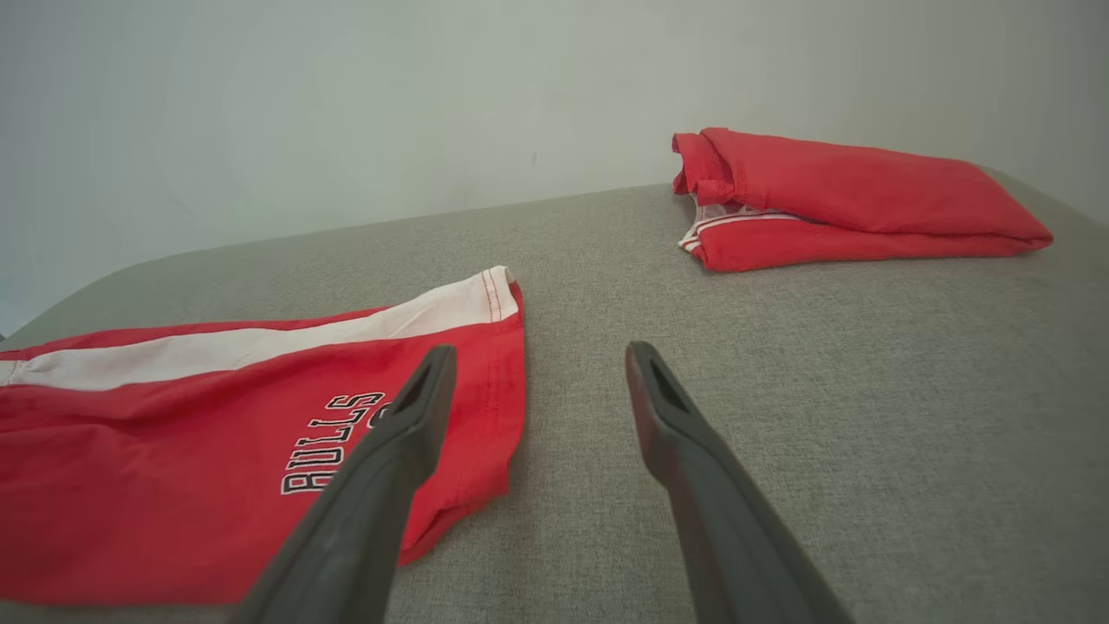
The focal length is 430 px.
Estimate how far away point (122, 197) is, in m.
0.610
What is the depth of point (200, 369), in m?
0.221
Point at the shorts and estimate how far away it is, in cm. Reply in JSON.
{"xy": [173, 458], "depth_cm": 18.4}
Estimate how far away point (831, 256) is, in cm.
24.4
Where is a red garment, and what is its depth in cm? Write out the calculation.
Pixel: (849, 196)
Opposite edges: (695, 201), (998, 183)
Size in pixels = √((998 - 695)² + (201 - 183)²) = 304 px
True size ≈ 19.1 cm
Depth = focal length × true size / size in pixels = 430 × 19.1 / 304 = 27.0 cm
